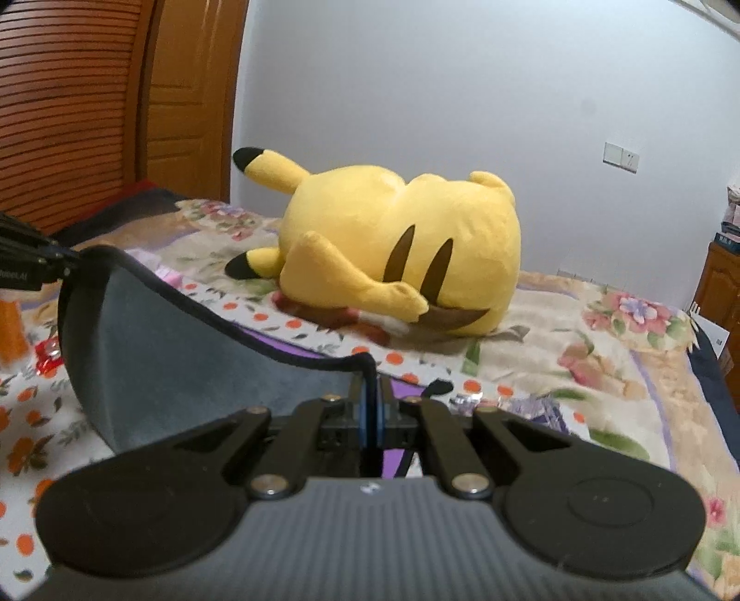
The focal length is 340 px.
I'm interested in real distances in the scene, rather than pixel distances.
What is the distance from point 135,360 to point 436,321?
365 mm

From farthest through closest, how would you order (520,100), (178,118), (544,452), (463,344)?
(178,118) > (520,100) > (463,344) > (544,452)

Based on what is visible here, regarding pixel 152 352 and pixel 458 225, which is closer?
pixel 152 352

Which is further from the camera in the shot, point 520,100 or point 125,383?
point 520,100

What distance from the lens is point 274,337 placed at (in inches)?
16.19

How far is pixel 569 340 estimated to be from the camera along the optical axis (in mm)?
516

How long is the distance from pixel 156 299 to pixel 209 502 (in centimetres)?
17.9

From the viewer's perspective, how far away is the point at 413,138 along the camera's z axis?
55.56 inches

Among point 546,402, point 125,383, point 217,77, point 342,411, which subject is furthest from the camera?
point 217,77

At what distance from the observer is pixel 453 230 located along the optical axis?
438 millimetres

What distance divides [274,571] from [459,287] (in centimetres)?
42.9

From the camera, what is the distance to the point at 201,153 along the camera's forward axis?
5.096ft

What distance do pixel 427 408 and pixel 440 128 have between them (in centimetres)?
151.5

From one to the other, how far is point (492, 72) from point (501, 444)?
1.578 meters

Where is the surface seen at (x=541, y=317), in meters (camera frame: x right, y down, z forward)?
(0.314, 0.026, 0.580)

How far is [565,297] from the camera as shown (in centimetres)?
65.6

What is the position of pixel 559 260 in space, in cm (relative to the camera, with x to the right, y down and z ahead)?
(83.6, -18.9, 136.1)

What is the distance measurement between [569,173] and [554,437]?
1508mm

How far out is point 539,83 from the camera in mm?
1105

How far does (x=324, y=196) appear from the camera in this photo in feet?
1.621

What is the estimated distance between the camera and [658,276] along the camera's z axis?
117.1 centimetres

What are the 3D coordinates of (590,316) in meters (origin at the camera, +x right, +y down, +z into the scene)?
(0.452, 0.028, 0.605)

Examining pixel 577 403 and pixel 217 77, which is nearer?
pixel 577 403
